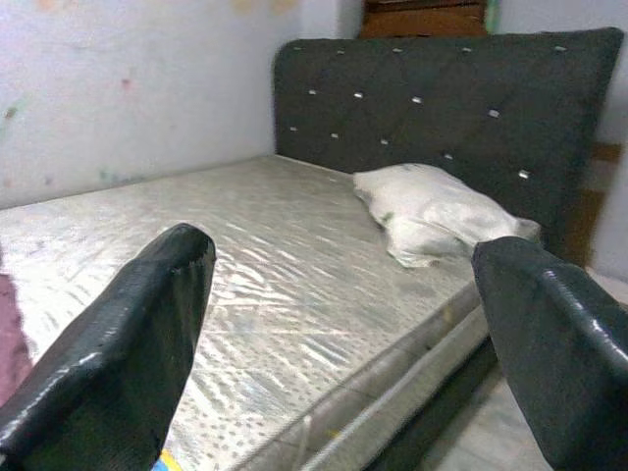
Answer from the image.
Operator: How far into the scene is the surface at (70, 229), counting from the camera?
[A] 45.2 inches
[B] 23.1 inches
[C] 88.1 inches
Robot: [A]
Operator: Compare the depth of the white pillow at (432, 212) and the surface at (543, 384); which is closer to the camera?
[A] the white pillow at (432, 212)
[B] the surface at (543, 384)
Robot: [B]
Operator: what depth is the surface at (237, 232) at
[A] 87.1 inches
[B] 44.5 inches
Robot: [B]
